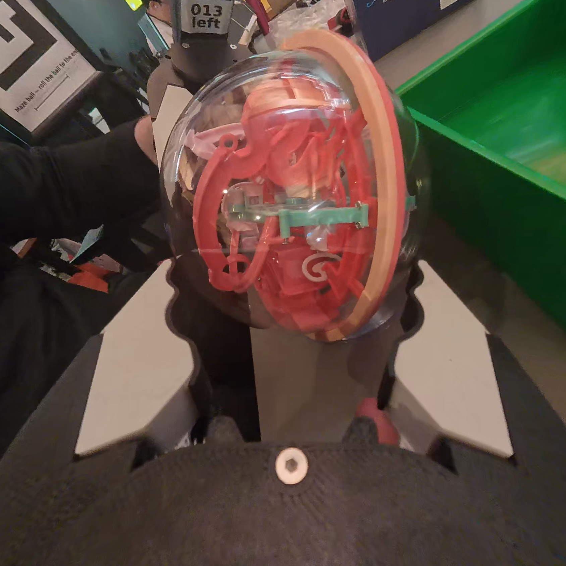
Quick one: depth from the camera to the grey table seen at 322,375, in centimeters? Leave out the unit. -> 20.3
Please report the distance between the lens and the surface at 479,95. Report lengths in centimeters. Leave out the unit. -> 26.6
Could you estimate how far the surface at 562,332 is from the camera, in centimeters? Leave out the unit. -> 14.0
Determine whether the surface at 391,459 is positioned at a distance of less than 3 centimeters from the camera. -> Nope.
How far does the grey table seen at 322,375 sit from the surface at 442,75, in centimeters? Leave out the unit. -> 30.3
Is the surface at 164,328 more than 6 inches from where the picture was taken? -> Nope.
